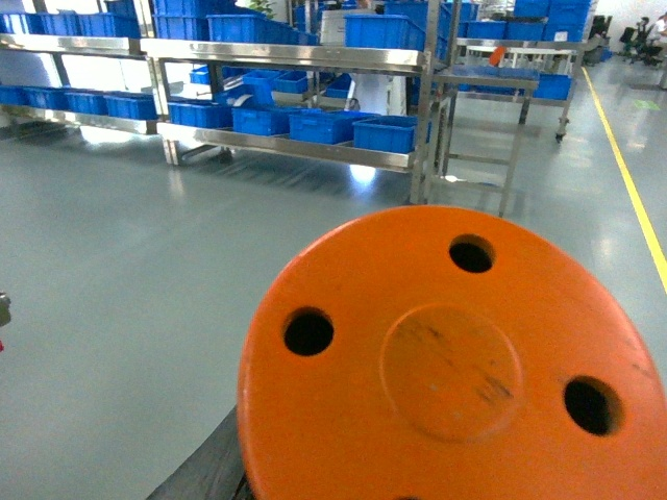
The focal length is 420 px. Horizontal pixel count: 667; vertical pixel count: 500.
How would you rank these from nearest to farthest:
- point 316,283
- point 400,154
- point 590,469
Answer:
1. point 590,469
2. point 316,283
3. point 400,154

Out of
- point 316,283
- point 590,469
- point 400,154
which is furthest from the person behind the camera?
point 400,154

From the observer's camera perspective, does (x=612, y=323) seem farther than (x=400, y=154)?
No

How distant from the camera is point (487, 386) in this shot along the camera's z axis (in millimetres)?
72

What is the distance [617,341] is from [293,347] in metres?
0.06

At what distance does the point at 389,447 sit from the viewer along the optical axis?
68mm

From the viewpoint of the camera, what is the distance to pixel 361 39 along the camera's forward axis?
221.3 cm

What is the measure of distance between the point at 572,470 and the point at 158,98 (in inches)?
135.76

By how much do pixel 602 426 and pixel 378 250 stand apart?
5.1cm

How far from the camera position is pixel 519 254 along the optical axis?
87 millimetres

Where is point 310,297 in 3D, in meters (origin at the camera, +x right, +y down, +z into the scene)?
(-0.006, 0.007, 0.083)

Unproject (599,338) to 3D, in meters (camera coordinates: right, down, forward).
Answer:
(0.047, 0.014, 0.076)

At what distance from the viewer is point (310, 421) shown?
0.230ft

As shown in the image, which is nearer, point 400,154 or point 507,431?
point 507,431

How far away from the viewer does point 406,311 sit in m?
0.08

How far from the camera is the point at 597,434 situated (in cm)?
7.0

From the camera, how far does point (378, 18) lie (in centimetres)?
212.5

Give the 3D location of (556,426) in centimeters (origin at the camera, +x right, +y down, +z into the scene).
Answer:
(3.5, 2.7, 6.8)

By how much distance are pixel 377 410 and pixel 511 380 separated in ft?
0.08

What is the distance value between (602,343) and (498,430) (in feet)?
0.09

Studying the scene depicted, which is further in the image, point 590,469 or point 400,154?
point 400,154

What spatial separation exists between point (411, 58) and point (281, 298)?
7.681ft

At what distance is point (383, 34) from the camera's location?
7.096 ft
